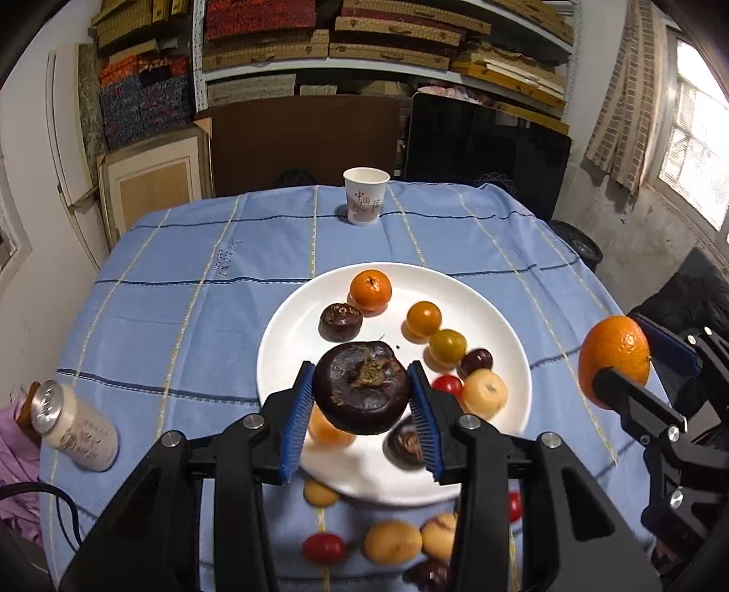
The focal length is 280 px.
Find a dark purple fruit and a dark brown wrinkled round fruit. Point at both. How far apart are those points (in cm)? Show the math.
Dark purple fruit: pixel (340, 321), depth ≈ 27.0 cm
Dark brown wrinkled round fruit: pixel (360, 387), depth ≈ 10.4 cm
Gap across the image ≈ 2.3 cm
Depth gap = 27.0 - 10.4 = 16.6 cm
Distance = √(gap across the image² + depth gap²) = √(2.3² + 16.6²) = 16.8 cm
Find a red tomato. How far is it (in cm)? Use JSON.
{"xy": [449, 381], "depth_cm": 22.5}
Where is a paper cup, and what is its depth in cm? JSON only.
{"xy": [365, 183], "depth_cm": 39.1}
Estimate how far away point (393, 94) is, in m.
1.013
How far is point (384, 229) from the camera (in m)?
0.451
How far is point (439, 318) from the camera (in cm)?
27.2
